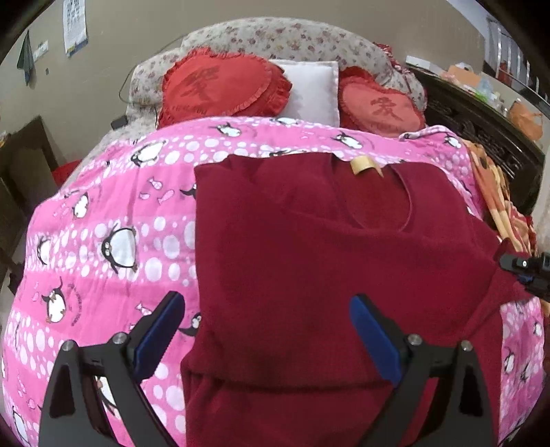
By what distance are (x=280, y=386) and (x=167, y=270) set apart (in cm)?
13.8

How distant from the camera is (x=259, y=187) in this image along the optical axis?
0.623 feet

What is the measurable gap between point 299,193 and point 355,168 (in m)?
0.080

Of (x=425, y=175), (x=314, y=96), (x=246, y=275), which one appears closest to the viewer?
(x=246, y=275)

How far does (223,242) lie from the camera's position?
0.162m

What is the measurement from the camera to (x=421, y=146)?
381 millimetres

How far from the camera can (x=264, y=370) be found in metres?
0.125

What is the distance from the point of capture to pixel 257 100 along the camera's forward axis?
1.561ft

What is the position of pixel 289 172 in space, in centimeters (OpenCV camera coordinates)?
(2.3, -6.0, 19.7)

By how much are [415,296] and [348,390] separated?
3.80 inches

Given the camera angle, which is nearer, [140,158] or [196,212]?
[196,212]

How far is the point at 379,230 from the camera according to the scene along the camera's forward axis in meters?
0.173

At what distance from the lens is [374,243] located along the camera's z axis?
0.171 m

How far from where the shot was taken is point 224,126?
29.2 cm

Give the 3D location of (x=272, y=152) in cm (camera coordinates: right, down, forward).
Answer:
(0.9, -10.7, 25.9)

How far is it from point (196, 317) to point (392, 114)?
833 millimetres

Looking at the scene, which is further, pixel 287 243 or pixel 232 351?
pixel 287 243

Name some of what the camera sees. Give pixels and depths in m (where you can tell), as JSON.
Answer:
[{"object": "orange patterned blanket", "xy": [495, 192]}, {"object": "dark red sweater", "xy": [309, 240], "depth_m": 0.173}, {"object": "white pillow", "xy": [309, 89], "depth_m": 0.536}, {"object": "pink penguin quilt", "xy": [113, 206], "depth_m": 0.191}]
